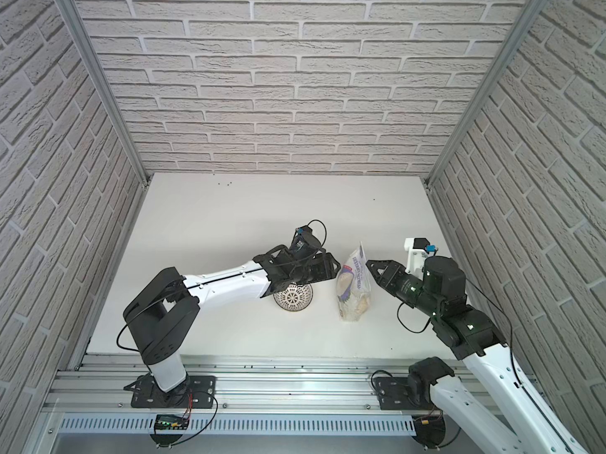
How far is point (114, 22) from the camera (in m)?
0.819
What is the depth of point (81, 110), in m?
0.862
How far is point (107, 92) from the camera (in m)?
0.952
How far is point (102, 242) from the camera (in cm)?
97.3
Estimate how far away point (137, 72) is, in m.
0.928
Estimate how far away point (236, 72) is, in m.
0.919
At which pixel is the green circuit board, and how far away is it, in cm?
(162, 422), 73.2 cm
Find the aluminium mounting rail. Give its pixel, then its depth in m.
(288, 392), 0.759 m
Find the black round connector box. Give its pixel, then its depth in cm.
(428, 428), 70.9 cm
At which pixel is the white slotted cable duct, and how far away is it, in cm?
(131, 424), 71.0 cm
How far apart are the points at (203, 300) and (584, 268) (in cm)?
79.6
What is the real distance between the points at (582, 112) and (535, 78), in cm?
18.0
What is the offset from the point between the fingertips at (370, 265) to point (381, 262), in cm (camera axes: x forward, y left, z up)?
-4.8, -1.2, 1.4
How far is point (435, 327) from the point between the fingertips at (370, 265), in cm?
22.0
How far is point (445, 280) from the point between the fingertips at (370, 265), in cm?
22.3
